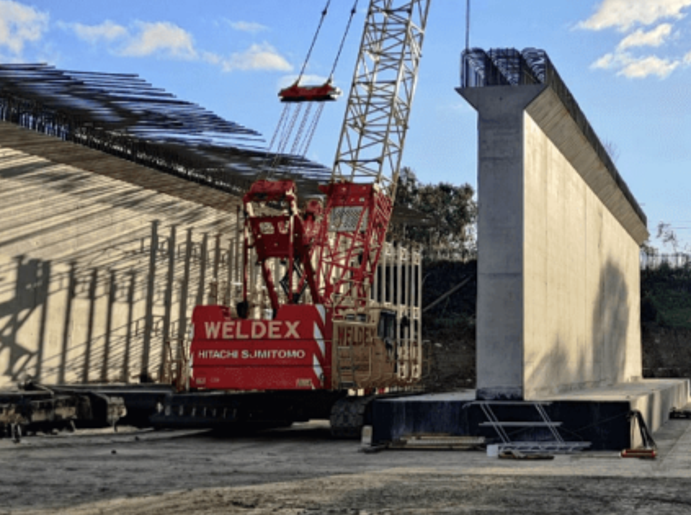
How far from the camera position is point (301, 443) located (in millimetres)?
21394

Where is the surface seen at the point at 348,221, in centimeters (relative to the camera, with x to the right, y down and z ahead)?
(15, -101, 2906)

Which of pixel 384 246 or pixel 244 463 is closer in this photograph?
pixel 244 463

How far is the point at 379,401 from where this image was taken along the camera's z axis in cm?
1931

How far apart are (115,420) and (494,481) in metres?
13.3

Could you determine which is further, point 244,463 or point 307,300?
point 307,300

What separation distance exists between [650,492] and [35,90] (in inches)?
710

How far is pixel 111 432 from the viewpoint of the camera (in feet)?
82.2

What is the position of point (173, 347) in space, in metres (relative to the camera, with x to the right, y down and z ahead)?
(-5.15, 2.75, 33.55)

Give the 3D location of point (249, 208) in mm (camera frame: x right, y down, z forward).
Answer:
(-2552, -1374, 29190)

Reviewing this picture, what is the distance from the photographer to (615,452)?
681 inches

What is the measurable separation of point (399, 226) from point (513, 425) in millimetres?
21212

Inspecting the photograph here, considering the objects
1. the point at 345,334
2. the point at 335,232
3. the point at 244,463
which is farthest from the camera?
the point at 335,232

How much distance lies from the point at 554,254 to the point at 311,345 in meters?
5.62

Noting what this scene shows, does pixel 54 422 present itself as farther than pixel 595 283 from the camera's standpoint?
No

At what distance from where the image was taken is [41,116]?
88.5ft

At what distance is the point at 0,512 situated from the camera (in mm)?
11674

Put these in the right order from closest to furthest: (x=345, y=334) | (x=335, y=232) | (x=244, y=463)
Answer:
(x=244, y=463)
(x=345, y=334)
(x=335, y=232)

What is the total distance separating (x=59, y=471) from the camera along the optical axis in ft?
51.6

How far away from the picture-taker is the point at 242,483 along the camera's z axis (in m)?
13.9

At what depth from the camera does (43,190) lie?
28223 mm

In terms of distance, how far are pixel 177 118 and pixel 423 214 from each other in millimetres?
10582

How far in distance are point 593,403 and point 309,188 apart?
16914 millimetres
